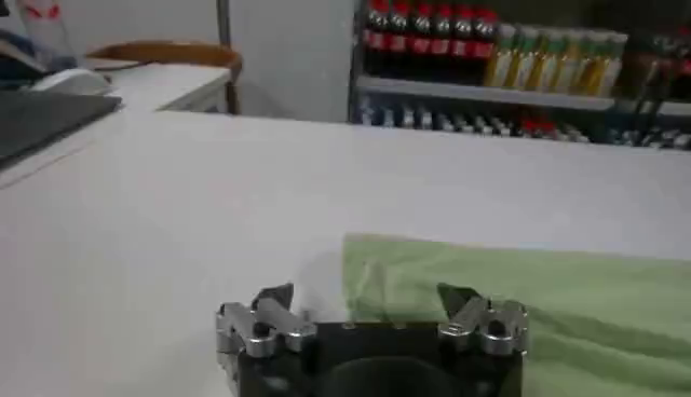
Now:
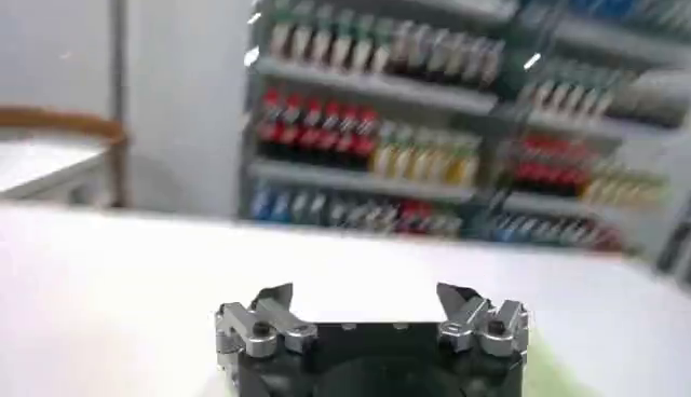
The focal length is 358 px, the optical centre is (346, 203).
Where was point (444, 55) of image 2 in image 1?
out of view
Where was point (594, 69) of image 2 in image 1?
out of view
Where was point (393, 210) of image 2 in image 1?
[509, 127]
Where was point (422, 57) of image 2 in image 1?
out of view
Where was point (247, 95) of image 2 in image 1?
[357, 2]
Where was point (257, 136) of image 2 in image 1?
[364, 49]
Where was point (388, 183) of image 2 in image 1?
[508, 94]
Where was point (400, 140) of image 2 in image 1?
[523, 41]
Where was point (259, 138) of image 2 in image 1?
[366, 51]
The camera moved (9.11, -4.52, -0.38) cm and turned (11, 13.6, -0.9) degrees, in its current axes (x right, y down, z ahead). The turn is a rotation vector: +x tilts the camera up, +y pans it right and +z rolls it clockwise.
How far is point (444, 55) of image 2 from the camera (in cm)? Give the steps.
Same point in image 1: out of view, so can't triangulate
Estimated depth ≈ 130.8 cm
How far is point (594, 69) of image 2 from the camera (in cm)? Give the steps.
Same point in image 1: out of view, so can't triangulate
Estimated depth ≈ 170.7 cm
